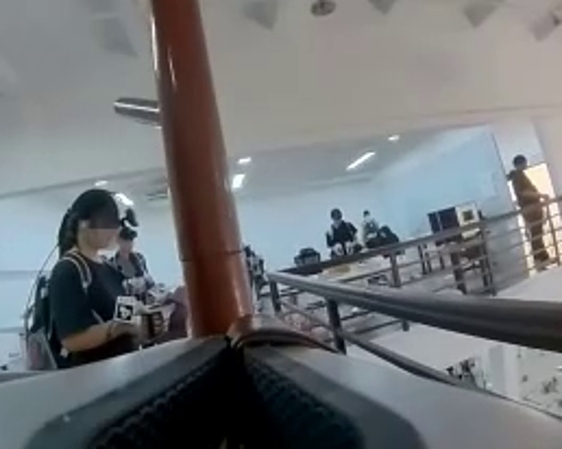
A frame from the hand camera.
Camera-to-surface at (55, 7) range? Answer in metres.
2.17
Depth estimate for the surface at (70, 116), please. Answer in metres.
2.94
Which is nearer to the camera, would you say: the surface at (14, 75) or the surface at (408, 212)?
surface at (14, 75)
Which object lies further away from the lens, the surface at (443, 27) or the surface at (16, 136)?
surface at (443, 27)
